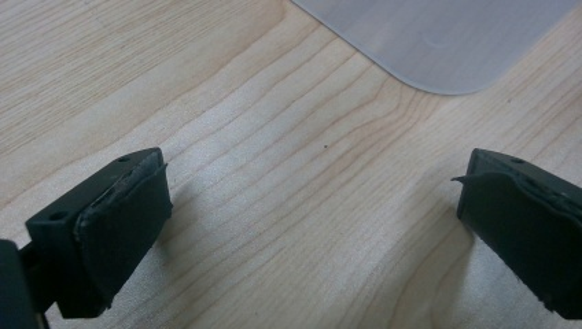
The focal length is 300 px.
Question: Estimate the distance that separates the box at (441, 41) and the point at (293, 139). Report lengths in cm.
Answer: Roughly 7.6 cm in a straight line.

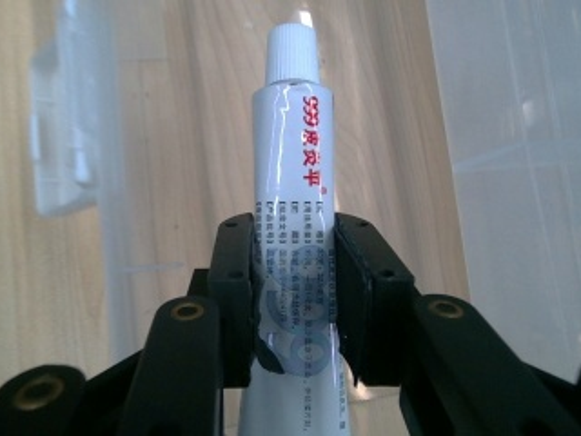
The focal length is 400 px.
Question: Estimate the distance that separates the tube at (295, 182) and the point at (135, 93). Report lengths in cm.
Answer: Roughly 16.7 cm in a straight line.

